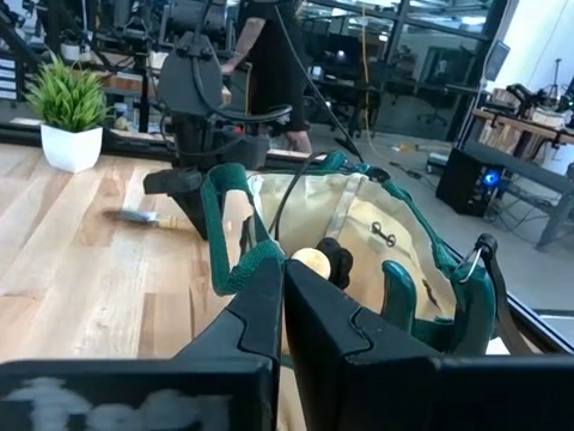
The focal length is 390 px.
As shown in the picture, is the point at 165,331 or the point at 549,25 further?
the point at 549,25

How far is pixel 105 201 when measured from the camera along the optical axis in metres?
0.529

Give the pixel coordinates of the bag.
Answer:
(352,275)

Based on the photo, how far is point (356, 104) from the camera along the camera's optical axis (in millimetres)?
4919

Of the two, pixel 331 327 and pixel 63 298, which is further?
pixel 63 298

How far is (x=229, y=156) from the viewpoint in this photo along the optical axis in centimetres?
40.5

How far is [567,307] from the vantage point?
2.434m

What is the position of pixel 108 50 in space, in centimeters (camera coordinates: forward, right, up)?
(178.2, -85.8, 79.0)

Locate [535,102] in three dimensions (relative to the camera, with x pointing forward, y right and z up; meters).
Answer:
(3.405, 2.059, 0.944)

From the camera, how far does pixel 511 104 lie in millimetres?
3535

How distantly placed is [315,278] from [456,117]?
17.964ft

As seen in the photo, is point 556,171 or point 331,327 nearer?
point 331,327

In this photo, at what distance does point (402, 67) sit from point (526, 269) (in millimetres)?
2922

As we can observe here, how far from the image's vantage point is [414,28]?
4.593m

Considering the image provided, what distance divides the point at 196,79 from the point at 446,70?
5.100 meters

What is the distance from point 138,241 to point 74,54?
1.707 metres

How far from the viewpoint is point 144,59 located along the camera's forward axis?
1722mm

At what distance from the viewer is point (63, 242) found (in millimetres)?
417

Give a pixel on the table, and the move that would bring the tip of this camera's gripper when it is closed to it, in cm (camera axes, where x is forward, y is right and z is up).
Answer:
(141, 263), offset (30.6, -16.1, -3.5)
